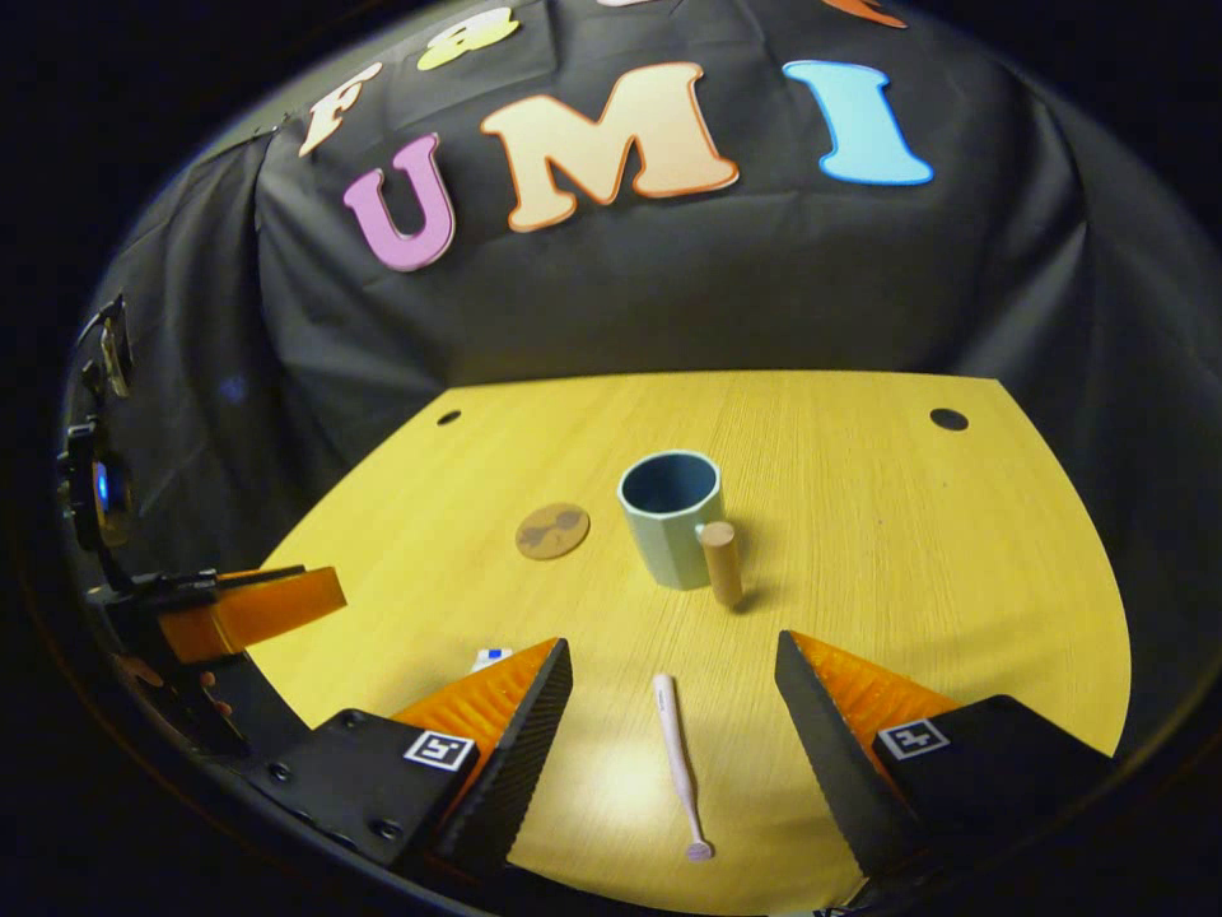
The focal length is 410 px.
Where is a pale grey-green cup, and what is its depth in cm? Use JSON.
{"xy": [670, 516], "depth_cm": 25.6}
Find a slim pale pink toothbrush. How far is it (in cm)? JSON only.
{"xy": [680, 764], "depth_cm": 18.9}
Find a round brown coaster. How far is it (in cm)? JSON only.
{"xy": [553, 530], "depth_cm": 39.6}
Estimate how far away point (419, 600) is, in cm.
34.0
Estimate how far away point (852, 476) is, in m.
0.382
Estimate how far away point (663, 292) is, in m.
0.561
